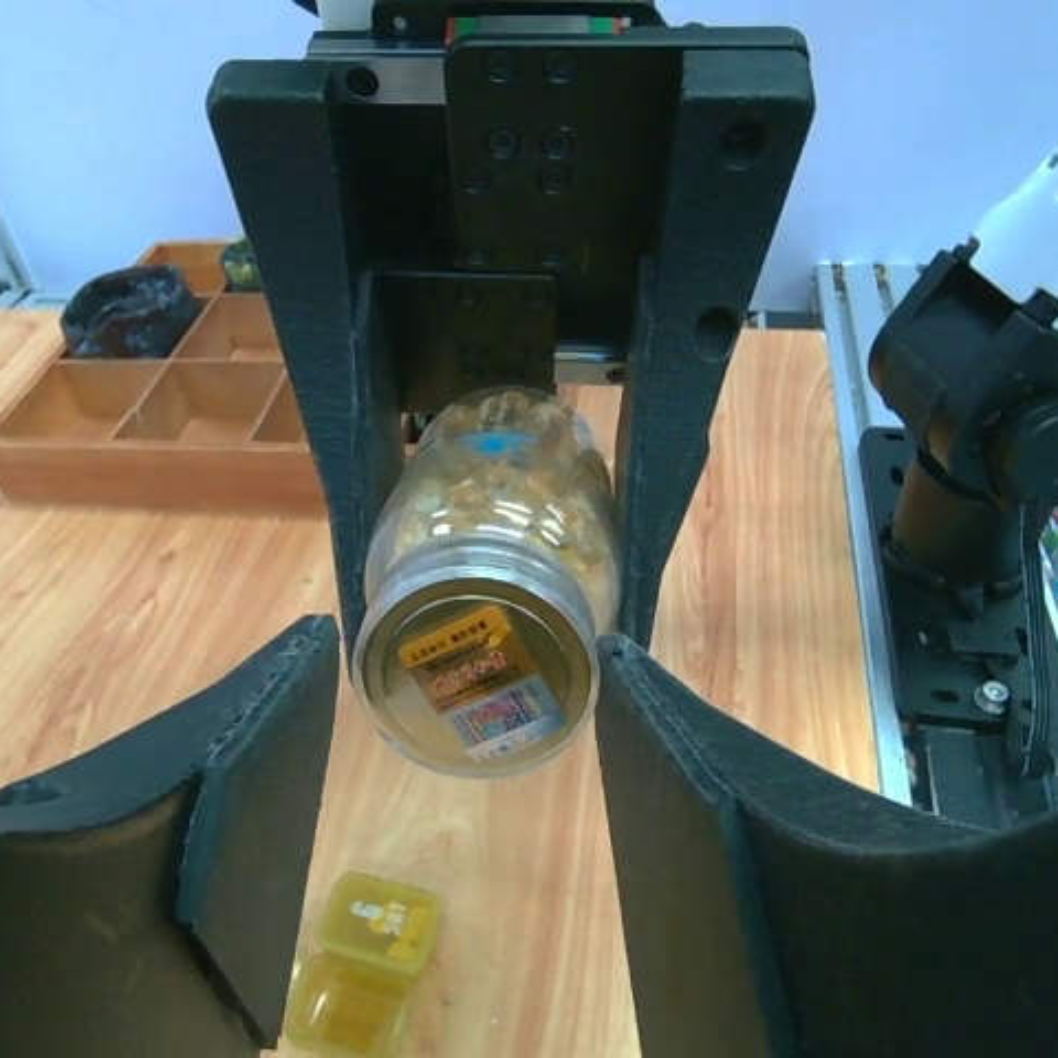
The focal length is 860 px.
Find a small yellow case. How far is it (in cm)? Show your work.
Pixel: (382, 924)
Endpoints: (327, 904), (436, 941)
Size in pixels = sqrt((436 - 327)^2 + (941 - 904)^2) = 115 px
Real size ≈ 4.2 cm
Distance from the camera = focal length * real size / size in pixels = 860 * 4.2 / 115 = 31.4 cm
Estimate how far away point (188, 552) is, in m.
0.491
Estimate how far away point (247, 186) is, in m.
0.150
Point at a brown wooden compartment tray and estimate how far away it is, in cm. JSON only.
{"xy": [84, 419], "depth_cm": 58.2}
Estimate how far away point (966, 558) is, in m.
0.383
